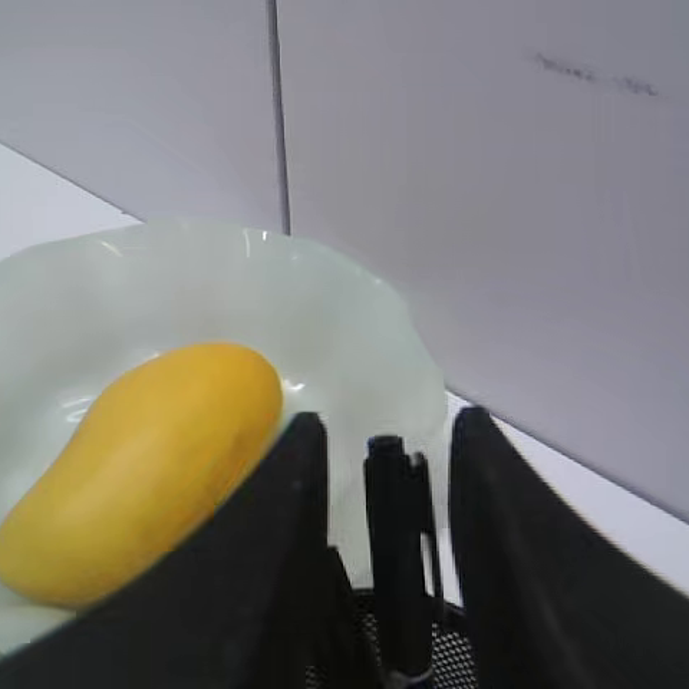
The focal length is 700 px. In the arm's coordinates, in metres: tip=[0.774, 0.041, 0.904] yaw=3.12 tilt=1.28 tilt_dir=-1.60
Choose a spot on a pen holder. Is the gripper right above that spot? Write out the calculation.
Pen holder: pixel (450, 653)
Where the gripper would land: (393, 465)
Offset right in the picture ≈ 0.021 m
Offset up in the picture ≈ 0.020 m (as if seen from straight overhead; perspective puts the point's pixel below the landing spot)
Picture right, in the arm's axes = (cos(yaw), sin(yaw)) = (cos(3.12), sin(3.12)) = (-1.000, 0.022)
Picture up, in the arm's axes = (-sin(yaw), cos(yaw)) = (-0.022, -1.000)
Move = offset right × picture right + offset up × picture up = 0.021 × (-1.000, 0.022) + 0.020 × (-0.022, -1.000) = (-0.021, -0.020) m
Target = tip + move = (0.774, 0.041) + (-0.021, -0.020) = (0.753, 0.021) m
Distance to move = √((-0.021)² + (-0.020)²) = 0.029 m
Lined up (within 0.02 m)? 0.029 ≥ 0.02, so no
